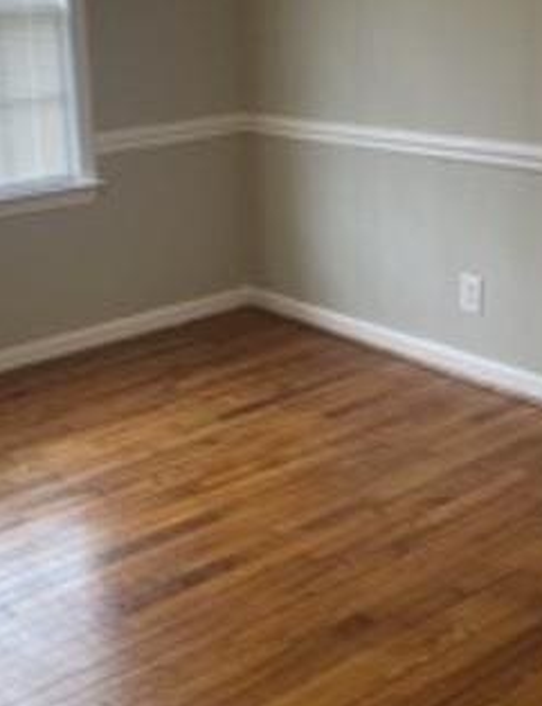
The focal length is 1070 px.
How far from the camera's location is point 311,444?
3476 millimetres

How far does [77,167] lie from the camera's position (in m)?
4.05

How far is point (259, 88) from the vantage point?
14.5ft

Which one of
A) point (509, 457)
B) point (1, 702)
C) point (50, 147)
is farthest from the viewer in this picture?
point (50, 147)

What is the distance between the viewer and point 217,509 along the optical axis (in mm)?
3077

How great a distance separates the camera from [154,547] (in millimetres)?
2881

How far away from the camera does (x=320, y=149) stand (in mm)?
4249

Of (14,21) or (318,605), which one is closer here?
(318,605)

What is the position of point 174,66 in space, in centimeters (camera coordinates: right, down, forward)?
(-39, -116, 420)

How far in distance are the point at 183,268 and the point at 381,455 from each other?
1.49 metres

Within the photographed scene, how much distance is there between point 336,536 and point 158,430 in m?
0.88

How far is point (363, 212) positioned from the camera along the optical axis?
416cm

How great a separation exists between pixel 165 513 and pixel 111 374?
1109 millimetres

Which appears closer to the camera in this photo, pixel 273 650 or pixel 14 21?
pixel 273 650

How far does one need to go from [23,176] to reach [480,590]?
2.25 metres

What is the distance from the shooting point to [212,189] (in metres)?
4.51

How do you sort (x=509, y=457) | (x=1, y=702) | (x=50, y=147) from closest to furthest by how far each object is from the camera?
(x=1, y=702)
(x=509, y=457)
(x=50, y=147)

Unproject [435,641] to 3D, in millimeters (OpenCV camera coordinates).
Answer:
(361, 637, 2491)

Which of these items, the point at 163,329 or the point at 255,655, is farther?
the point at 163,329

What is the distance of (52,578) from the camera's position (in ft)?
9.02

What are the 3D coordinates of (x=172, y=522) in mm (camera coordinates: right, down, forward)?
(-277, 467, 3005)

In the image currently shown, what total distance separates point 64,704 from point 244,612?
0.50 metres

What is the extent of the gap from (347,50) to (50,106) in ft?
3.76
